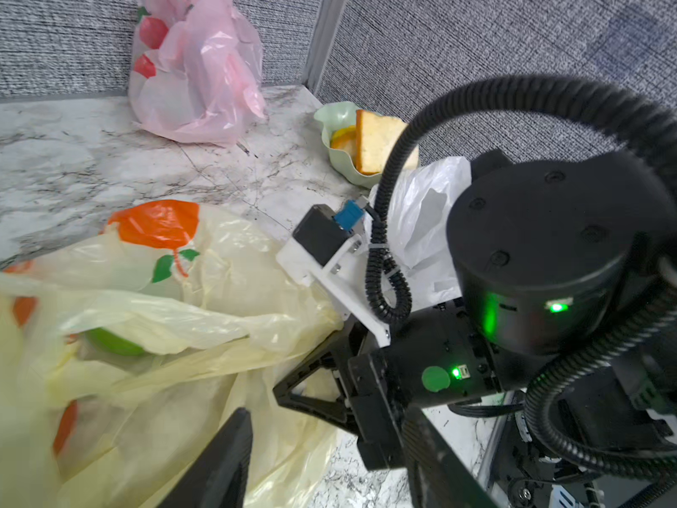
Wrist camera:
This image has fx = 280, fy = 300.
The z-distance from the camera to pixel column 660, row 313 is 9.3 centimeters.
The z-distance from the camera to pixel column 423, row 480 is 7.6 centimeters.
The z-distance from the camera to pixel column 630, row 232 is 9.3 centimeters.
The z-distance from the camera to pixel column 284, row 213 is 42.7 centimeters.
The z-distance from the camera to pixel column 447, row 37 is 55.2 centimeters.
The z-distance from the camera to pixel column 68, row 51 is 39.0 centimeters.
Measured from the camera, pixel column 98, row 116 is 38.3 centimeters away.
